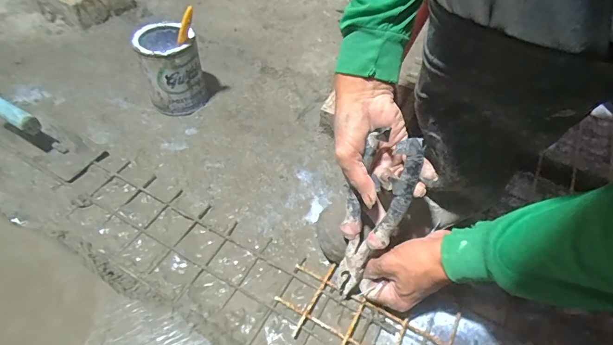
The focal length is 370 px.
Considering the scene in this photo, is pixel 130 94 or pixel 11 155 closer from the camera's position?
pixel 11 155

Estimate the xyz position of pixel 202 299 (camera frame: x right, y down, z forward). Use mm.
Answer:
(-132, 162, 471)

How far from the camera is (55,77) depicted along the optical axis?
73.4 cm

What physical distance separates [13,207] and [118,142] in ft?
0.58

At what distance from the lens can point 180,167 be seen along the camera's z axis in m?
0.61

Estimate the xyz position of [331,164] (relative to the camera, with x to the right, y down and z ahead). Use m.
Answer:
(0.042, -0.014, 0.633)

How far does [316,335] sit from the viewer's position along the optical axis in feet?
1.47

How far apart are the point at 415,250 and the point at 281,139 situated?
34.3 centimetres

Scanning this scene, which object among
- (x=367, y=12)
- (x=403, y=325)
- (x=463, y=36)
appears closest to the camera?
(x=463, y=36)

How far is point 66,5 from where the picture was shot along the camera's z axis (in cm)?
81.0

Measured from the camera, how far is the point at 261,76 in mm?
786

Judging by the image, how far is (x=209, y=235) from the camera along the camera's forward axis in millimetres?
531

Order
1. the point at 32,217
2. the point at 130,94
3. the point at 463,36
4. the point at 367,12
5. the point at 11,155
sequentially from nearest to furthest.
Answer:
the point at 463,36 < the point at 367,12 < the point at 32,217 < the point at 11,155 < the point at 130,94

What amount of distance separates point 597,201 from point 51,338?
0.54 m

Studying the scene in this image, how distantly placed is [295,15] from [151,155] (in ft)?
1.79

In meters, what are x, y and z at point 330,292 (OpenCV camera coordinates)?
(0.031, 0.158, 0.487)

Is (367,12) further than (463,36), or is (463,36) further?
(367,12)

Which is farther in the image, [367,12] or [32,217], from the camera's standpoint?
[32,217]

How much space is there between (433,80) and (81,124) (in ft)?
1.99

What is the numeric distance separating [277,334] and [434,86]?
1.087 feet

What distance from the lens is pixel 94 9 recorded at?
84.6cm

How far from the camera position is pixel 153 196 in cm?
56.8

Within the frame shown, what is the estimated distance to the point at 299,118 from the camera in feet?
2.31
